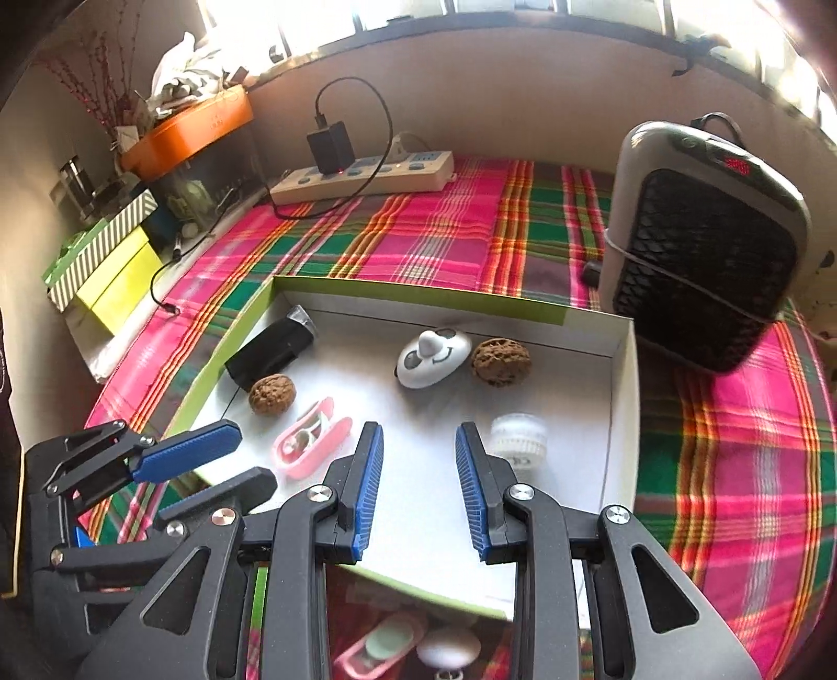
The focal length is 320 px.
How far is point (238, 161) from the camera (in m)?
0.442
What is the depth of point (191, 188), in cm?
38.1
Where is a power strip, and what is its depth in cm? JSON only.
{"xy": [425, 171], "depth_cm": 31.8}
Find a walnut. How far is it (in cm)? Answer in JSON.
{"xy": [501, 362], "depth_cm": 15.2}
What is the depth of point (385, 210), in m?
0.323
